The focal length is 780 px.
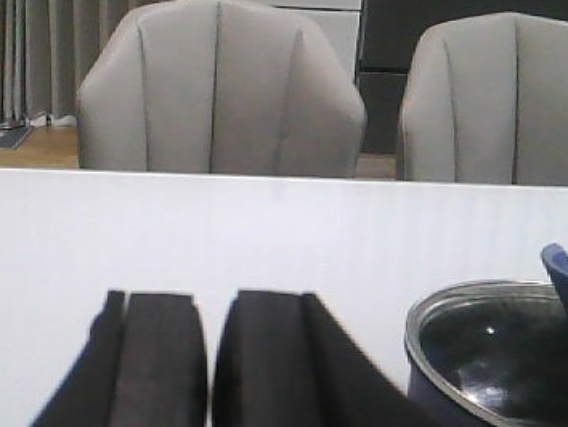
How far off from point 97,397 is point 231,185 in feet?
2.66

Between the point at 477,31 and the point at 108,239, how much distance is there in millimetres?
936

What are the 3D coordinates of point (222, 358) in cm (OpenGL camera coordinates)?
(-0.8, -1.9, -10.6)

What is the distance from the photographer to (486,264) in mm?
737

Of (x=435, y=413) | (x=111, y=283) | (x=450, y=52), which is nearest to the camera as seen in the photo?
(x=435, y=413)

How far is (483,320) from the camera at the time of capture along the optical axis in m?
0.42

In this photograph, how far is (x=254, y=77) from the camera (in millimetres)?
1388

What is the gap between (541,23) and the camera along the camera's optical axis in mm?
1453

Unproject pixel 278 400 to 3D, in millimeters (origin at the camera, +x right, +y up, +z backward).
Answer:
(-1, -21, -93)

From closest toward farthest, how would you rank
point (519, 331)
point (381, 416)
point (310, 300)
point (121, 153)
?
point (381, 416) < point (310, 300) < point (519, 331) < point (121, 153)

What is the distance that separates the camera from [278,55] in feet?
4.52

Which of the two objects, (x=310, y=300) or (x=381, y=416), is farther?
(x=310, y=300)

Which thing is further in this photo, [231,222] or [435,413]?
[231,222]

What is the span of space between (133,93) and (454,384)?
3.445 feet

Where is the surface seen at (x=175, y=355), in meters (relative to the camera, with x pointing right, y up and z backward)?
(-0.013, -0.017, -0.097)

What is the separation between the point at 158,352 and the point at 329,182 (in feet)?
2.75

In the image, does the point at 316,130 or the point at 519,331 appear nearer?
the point at 519,331

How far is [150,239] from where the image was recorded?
0.72 metres

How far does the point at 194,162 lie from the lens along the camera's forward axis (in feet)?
4.60

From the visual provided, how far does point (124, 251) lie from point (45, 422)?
61.8cm

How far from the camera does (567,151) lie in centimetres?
142.8

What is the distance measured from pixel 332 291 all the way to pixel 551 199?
39.5cm

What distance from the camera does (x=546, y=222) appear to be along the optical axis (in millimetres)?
860
